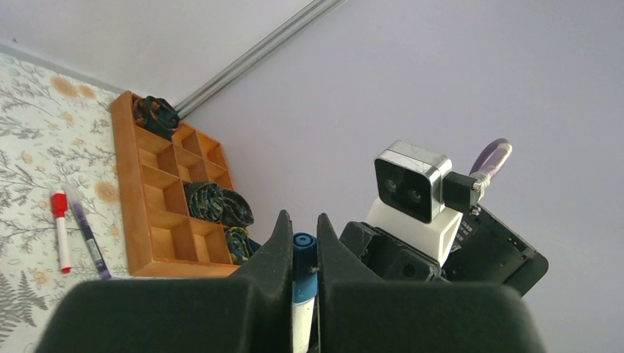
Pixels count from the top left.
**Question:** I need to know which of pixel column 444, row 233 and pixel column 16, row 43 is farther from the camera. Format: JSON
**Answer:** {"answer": "pixel column 16, row 43"}

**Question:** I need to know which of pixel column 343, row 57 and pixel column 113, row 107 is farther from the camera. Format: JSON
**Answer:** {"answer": "pixel column 343, row 57"}

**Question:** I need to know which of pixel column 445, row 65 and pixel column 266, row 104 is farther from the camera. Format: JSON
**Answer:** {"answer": "pixel column 266, row 104"}

